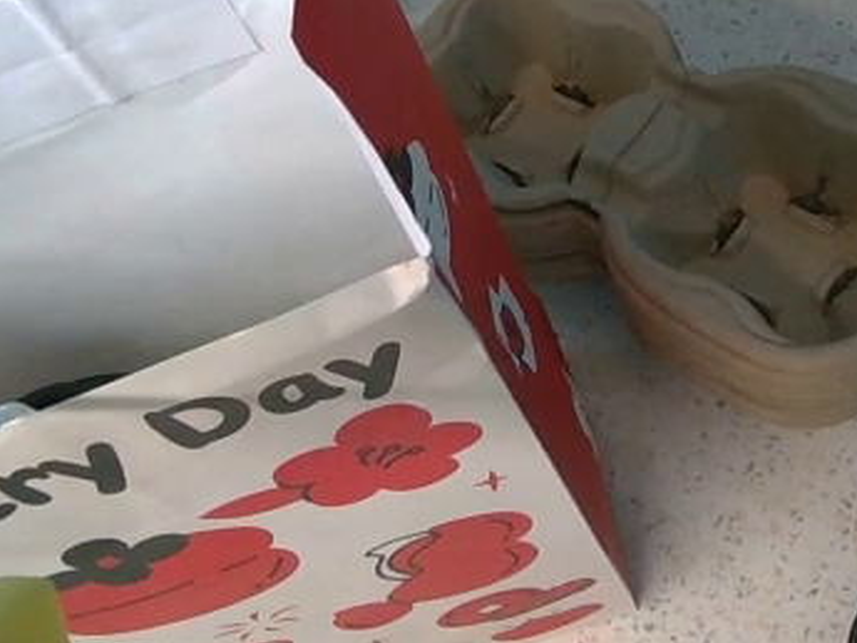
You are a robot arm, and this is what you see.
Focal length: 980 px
Should the gripper move to the right or to the left in order to line up with the brown pulp cup carrier?
Right
left or right: which way does the bag at (88, 160) go to reach the brown pulp cup carrier?
Right
